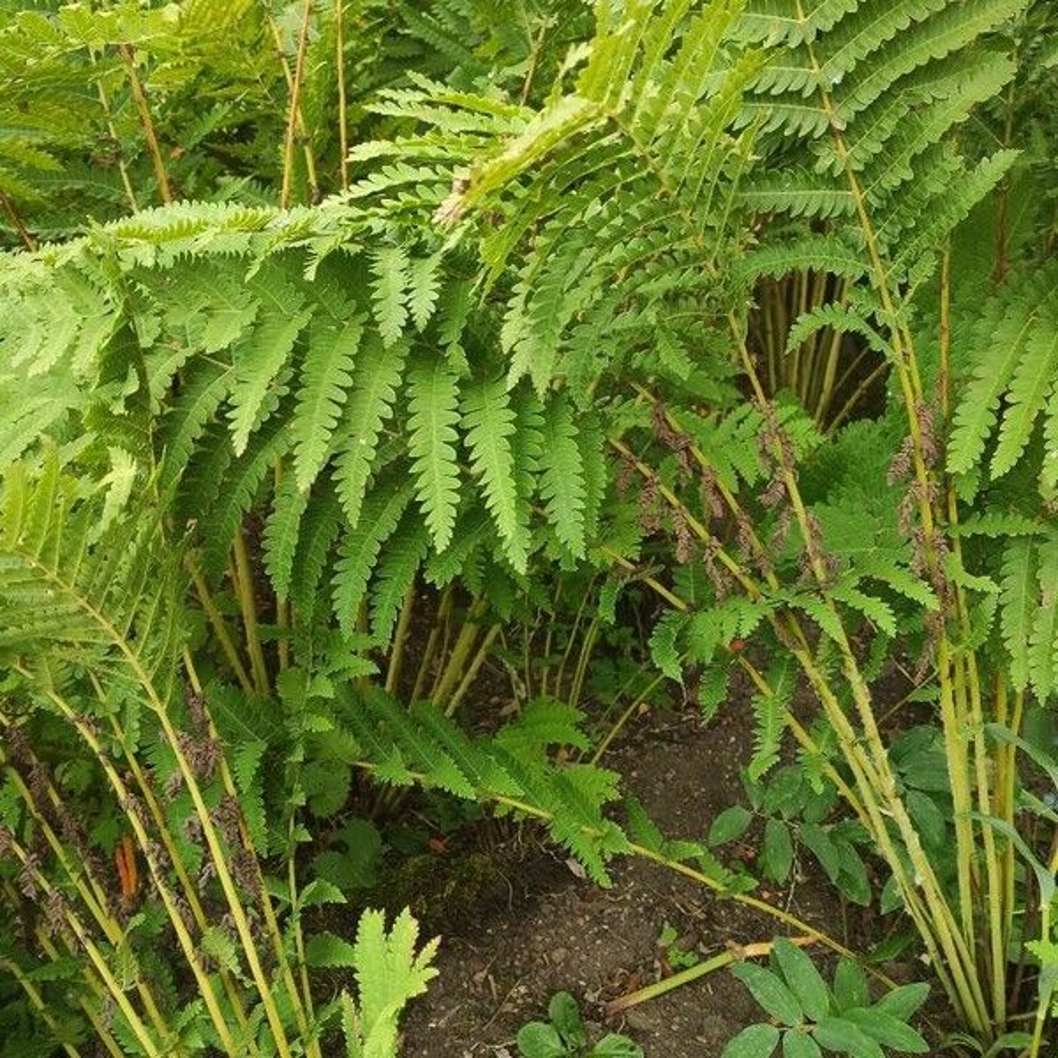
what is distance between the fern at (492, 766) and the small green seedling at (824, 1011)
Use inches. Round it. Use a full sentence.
The segment joining the fern at (492, 766) and the small green seedling at (824, 1011) has a length of 11 in.
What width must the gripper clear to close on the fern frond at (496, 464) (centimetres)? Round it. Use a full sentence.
The width of the fern frond at (496, 464) is 3 cm.
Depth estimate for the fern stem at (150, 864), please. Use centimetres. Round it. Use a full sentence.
The camera sees the fern stem at (150, 864) at a depth of 103 cm.
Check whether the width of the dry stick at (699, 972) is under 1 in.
yep
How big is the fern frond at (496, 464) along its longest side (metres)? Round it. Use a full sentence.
Tip to tip, the fern frond at (496, 464) measures about 0.12 m.
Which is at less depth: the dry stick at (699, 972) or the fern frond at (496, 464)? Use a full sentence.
Comparing the dry stick at (699, 972) and the fern frond at (496, 464), the smaller distance from the camera belongs to the fern frond.
